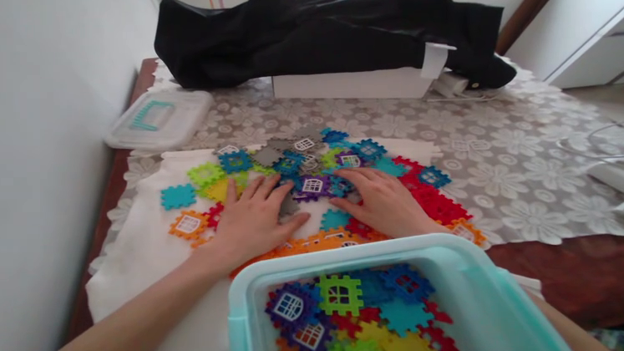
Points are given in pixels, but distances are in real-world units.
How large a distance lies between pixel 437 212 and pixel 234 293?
32.8cm

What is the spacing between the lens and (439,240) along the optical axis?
0.27m

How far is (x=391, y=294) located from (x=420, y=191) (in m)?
0.21

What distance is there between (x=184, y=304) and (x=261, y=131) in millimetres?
414

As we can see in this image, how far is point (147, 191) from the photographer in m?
0.41

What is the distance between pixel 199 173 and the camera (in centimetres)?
42.8

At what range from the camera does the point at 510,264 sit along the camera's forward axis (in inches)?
15.66

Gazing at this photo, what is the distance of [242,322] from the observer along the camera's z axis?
0.677 ft

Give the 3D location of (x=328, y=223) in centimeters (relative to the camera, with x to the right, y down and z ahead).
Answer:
(2.4, 9.5, 40.3)

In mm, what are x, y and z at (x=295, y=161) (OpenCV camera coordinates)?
(-30, -33, 459)

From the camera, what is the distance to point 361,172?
1.323 feet

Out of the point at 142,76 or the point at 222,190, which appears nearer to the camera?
the point at 222,190

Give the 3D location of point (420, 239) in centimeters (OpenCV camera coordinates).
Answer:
(10.3, 8.1, 27.0)

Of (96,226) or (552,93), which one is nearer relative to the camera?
(96,226)

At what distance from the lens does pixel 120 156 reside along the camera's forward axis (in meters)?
0.49

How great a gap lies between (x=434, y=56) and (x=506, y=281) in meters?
0.48

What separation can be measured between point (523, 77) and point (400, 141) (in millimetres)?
506

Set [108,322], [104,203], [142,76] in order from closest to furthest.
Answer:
1. [108,322]
2. [104,203]
3. [142,76]

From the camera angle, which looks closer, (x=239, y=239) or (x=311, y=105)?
(x=239, y=239)

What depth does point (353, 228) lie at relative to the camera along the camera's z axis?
15.68 inches

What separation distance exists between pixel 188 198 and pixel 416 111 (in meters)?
0.53

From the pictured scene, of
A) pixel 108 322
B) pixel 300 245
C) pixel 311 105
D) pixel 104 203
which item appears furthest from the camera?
pixel 311 105

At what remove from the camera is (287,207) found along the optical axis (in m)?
0.41
